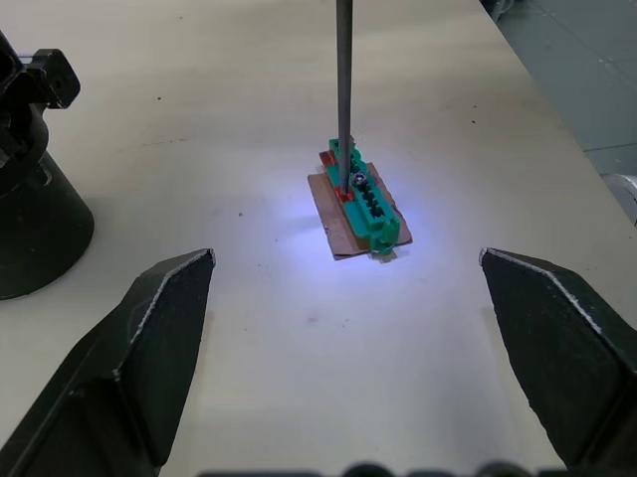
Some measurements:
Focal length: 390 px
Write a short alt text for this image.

Robot gripper's view of a small green part on a pale table.

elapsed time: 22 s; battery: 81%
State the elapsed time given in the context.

22 s

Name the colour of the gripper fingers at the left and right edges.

Black

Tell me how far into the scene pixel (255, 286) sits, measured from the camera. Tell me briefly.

Estimated at 13.1 cm.

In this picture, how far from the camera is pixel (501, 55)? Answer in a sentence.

I'd say 20.6 cm.

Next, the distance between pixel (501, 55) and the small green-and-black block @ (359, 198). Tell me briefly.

About 14.0 cm, straight-line.

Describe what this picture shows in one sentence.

A small green connector-like part sits on a flat brown piece on a pale tabletop, with a thin grey rod upright over it and dark gripper fingers on either side.

